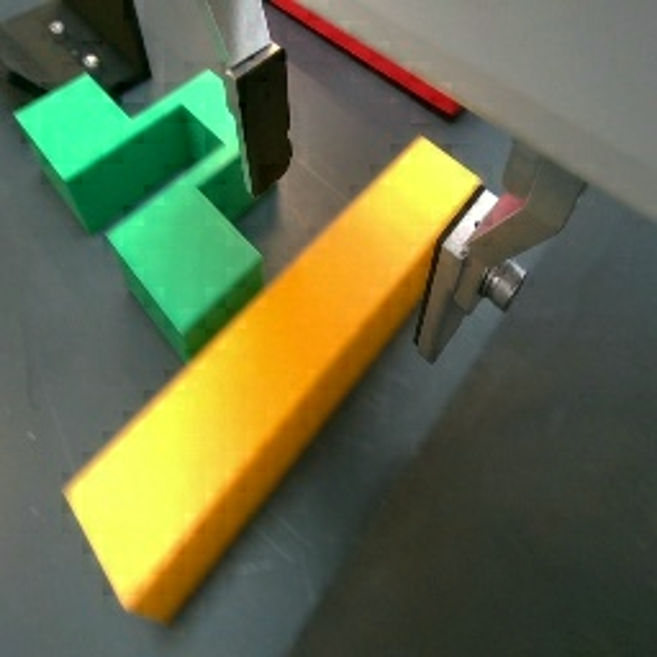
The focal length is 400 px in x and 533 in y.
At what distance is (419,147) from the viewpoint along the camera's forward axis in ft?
0.680

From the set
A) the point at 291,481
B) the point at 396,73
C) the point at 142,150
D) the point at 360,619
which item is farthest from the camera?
the point at 396,73

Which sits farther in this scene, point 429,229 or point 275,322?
point 429,229

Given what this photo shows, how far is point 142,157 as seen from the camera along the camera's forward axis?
22.8 cm

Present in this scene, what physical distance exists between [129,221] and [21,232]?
88 millimetres

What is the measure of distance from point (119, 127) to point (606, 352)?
10.70 inches

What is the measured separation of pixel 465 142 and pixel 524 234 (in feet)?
0.665

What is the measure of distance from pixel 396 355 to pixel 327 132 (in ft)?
0.449

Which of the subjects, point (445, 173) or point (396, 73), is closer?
point (445, 173)

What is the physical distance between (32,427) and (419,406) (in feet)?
0.571

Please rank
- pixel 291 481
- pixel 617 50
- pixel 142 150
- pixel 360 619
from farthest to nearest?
1. pixel 142 150
2. pixel 291 481
3. pixel 360 619
4. pixel 617 50

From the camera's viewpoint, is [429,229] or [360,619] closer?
[360,619]

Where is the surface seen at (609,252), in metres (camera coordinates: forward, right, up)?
(0.223, 0.162, 0.032)

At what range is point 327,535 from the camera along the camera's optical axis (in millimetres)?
159

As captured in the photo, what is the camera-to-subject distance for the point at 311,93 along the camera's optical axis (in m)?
0.290

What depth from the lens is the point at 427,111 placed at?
28.3cm

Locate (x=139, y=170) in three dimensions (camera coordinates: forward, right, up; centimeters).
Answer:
(23.1, -10.5, 6.9)

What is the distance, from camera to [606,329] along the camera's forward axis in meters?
0.202

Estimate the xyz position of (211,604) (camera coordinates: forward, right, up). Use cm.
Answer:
(14.8, -4.1, -7.7)

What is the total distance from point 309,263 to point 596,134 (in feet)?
0.421

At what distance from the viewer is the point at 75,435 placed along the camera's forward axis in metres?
0.175

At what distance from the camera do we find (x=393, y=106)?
11.21 inches

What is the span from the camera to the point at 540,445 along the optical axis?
0.578 feet
